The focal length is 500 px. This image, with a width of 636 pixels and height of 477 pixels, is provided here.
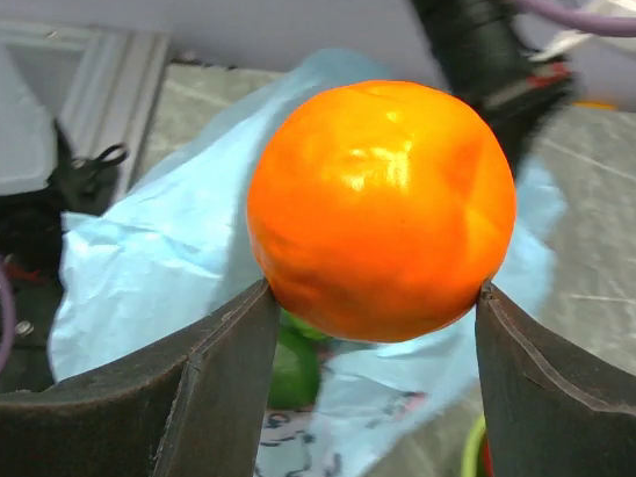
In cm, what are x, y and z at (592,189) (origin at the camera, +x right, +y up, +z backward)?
(34.5, 6.1, -58.9)

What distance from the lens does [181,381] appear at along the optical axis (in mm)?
87

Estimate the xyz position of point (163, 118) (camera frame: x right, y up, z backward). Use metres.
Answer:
(-0.175, 0.138, -0.610)

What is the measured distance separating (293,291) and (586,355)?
0.08 m

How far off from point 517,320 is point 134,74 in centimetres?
62.4

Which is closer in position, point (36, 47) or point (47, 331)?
point (47, 331)

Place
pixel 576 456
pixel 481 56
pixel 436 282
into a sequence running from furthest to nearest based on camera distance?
pixel 481 56, pixel 436 282, pixel 576 456

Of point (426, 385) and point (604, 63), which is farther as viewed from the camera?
point (604, 63)

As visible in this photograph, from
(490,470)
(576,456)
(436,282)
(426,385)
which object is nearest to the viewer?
(576,456)

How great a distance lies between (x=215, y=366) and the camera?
100mm

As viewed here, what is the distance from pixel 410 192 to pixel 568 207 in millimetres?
529

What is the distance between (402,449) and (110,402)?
436mm

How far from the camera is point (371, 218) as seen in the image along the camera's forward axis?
0.13m

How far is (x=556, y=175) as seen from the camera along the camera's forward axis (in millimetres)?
597

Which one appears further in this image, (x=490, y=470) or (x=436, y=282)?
(x=490, y=470)

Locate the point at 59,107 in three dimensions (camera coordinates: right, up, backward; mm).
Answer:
(-284, 147, -608)

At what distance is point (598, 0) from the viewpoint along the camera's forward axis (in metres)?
0.26

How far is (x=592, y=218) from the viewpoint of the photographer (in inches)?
22.45

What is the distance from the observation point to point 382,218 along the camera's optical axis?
0.13 meters

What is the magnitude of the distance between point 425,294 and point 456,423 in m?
0.38

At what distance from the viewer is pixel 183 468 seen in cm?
8.7

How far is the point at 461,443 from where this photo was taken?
0.46 meters

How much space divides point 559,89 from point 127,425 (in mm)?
292
